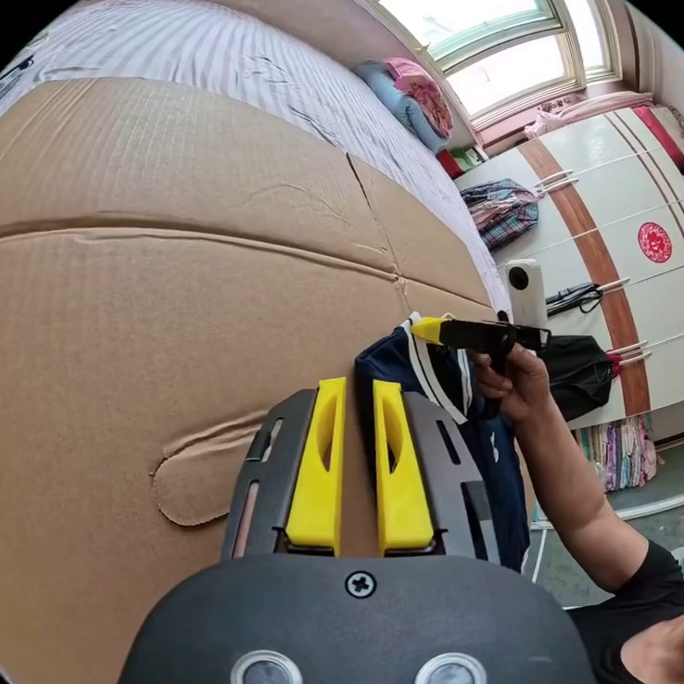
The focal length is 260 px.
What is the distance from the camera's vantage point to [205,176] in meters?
0.247

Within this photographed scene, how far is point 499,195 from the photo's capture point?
2.360 m

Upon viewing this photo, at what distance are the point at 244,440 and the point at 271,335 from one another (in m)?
0.099

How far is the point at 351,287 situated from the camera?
0.361 m

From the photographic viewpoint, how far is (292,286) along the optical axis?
0.283 meters

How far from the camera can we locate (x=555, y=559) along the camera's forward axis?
4.458 feet

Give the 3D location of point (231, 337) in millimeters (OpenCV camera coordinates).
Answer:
(-95, -6, 214)

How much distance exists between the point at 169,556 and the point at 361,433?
0.220 m

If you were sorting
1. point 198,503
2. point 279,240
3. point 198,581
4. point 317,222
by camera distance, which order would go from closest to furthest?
point 198,581 < point 198,503 < point 279,240 < point 317,222

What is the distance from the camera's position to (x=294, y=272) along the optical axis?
293 millimetres

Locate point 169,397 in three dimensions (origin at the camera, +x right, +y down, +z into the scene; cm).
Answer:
(-12.4, 3.5, 16.1)

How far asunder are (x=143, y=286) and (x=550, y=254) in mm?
3309

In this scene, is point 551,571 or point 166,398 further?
point 551,571

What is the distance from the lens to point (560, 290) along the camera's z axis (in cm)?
218.6

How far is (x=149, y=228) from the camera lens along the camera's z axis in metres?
0.187

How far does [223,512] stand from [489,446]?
22.82 inches

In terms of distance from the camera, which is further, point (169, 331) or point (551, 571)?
point (551, 571)

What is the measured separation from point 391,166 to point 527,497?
1407mm

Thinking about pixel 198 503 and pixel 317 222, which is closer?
pixel 198 503

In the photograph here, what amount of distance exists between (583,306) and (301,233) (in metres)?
3.049

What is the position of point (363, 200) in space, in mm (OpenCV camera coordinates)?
(41, -289, 496)

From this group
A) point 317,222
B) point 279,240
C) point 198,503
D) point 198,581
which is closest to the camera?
point 198,581

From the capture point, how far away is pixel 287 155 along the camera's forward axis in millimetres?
373
